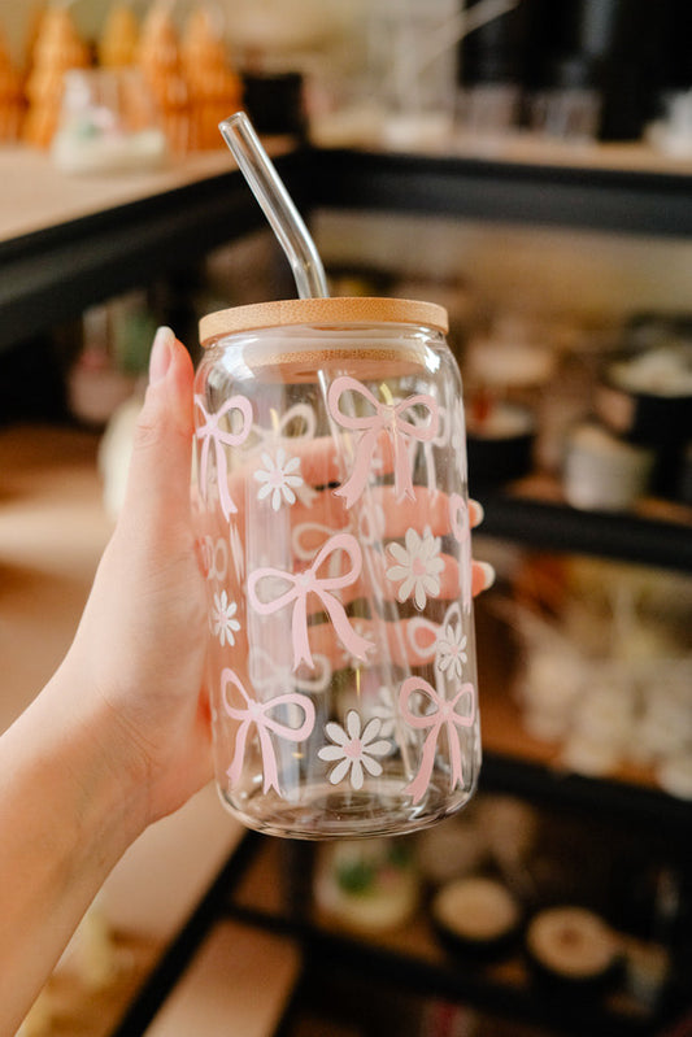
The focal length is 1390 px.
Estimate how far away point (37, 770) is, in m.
0.40
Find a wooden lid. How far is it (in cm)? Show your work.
Location: (320, 314)
Endpoints: (200, 322), (444, 309)
Size in the image = sqrt((444 - 200)**2 + (322 - 309)**2) = 244 px
Real size ~ 6.2 cm
Depth = focal length * real size / size in the image = 1390 * 6.2 / 244 = 35.3 cm
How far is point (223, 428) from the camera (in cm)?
38.8
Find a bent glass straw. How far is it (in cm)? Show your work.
Location: (275, 205)
Endpoints: (231, 116), (322, 297)
Size in the image = sqrt((322 - 231)**2 + (297 - 116)**2) = 203 px
Real size ~ 5.5 cm
Depth = focal length * real size / size in the image = 1390 * 5.5 / 203 = 37.7 cm
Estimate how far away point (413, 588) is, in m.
0.38
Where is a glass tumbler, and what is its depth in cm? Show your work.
Location: (335, 567)
Endpoints: (320, 299), (351, 836)
Size in the image = sqrt((351 - 320)**2 + (836 - 299)**2) = 538 px
Real size ~ 15.4 cm
Depth = focal length * real size / size in the image = 1390 * 15.4 / 538 = 39.8 cm
